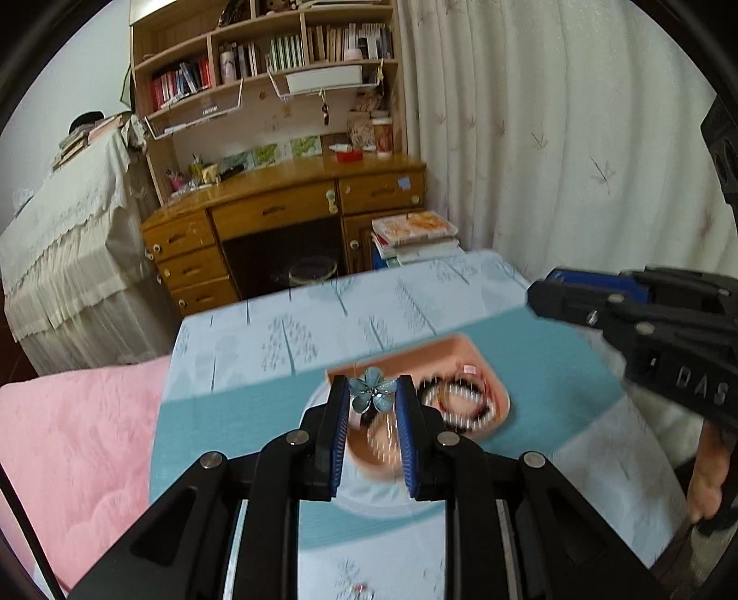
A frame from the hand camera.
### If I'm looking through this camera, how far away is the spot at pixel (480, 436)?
25.7 cm

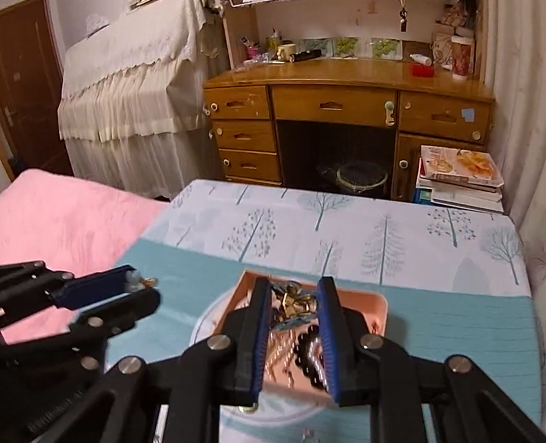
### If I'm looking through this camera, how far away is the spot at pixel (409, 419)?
4.9 cm

